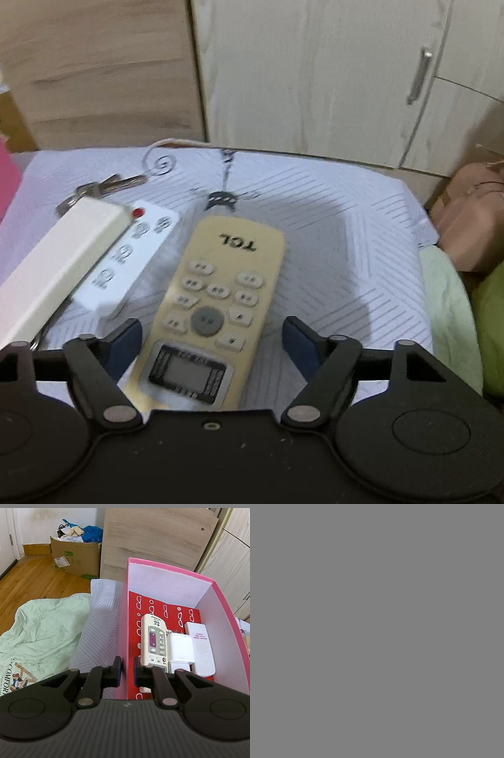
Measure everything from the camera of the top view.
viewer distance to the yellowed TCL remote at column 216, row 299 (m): 0.163
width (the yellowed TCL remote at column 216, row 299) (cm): 5.5
